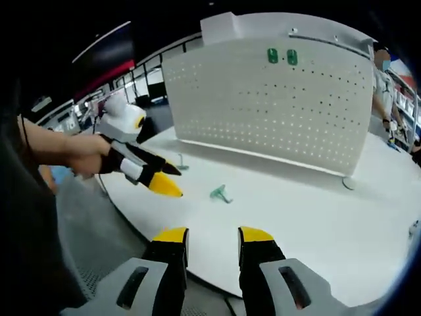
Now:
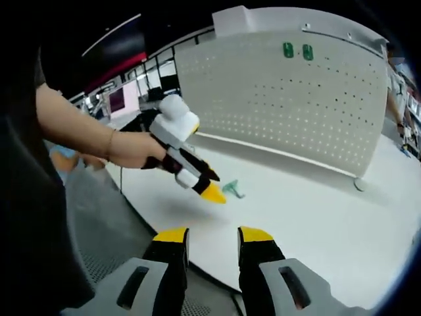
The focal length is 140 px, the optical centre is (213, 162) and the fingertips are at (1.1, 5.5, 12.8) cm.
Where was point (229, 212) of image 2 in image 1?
[219, 216]
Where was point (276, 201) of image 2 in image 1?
[264, 204]
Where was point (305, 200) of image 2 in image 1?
[293, 201]
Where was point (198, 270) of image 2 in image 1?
[191, 276]
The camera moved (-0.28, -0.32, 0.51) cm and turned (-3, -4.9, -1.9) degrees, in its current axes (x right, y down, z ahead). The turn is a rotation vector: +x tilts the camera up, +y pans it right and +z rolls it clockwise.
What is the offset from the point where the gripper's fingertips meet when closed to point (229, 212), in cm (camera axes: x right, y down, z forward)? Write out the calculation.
Match in image 1: (219, 216)
Lens distortion: small
With the camera's turn undone = (219, 216) rotated by (3, 4.9, 1.9) degrees = (229, 208)
Parallax in y = 208 − 212 = -4 px, too small to triangulate
Estimated depth ≈ 27.2 cm
Right of the camera ≈ 3.5 cm
Down from the camera ≈ 10.1 cm
Offset = (right, down, depth) − fingertips = (3.5, 10.1, 27.2) − (1.1, 5.5, 12.8) = (2.4, 4.6, 14.4) cm
Between the fingers? no
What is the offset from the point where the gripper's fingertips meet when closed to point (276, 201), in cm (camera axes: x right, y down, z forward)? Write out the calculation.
Match in image 1: (264, 204)
Lens distortion: small
With the camera's turn undone = (264, 204) rotated by (3, 4.9, 1.9) degrees = (276, 199)
Parallax in y = 199 − 201 = -2 px, too small to triangulate
Estimated depth ≈ 27.3 cm
Right of the camera ≈ 13.8 cm
Down from the camera ≈ 8.4 cm
Offset = (right, down, depth) − fingertips = (13.8, 8.4, 27.3) − (1.1, 5.5, 12.8) = (12.7, 2.9, 14.5) cm
Between the fingers? no
